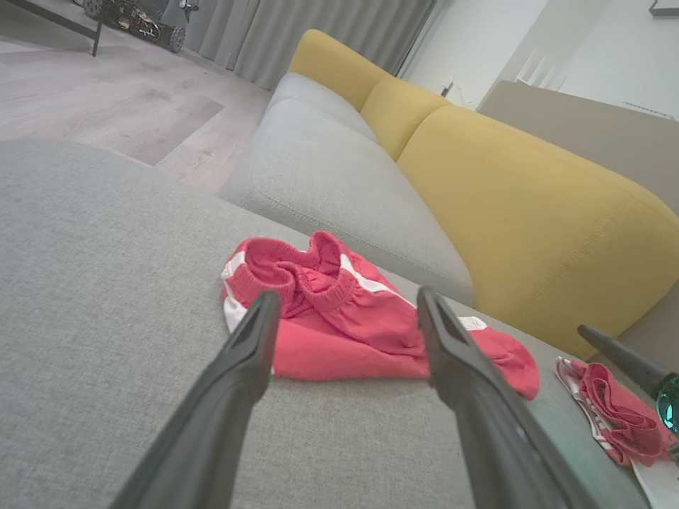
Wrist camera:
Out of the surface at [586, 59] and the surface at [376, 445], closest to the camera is the surface at [376, 445].
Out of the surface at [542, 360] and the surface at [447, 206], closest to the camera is the surface at [542, 360].
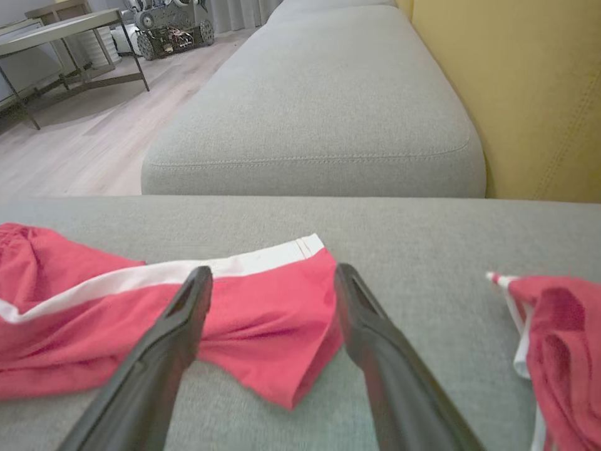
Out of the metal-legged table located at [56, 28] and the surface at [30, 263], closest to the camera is the surface at [30, 263].
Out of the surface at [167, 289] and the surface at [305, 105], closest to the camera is the surface at [167, 289].
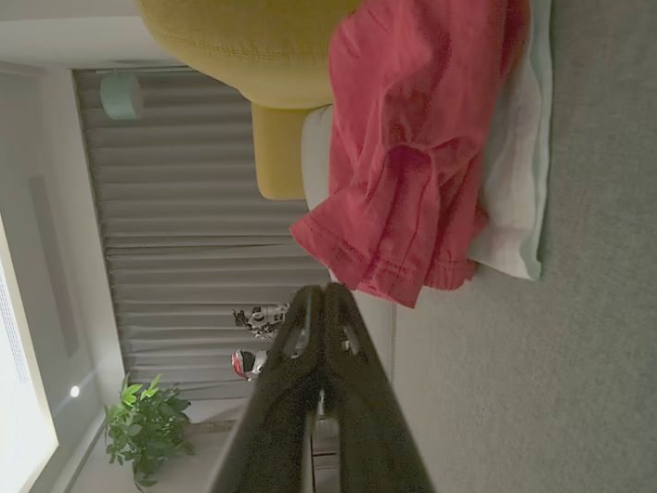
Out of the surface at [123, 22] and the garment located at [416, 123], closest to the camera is the garment located at [416, 123].
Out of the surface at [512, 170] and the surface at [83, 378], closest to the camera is the surface at [512, 170].
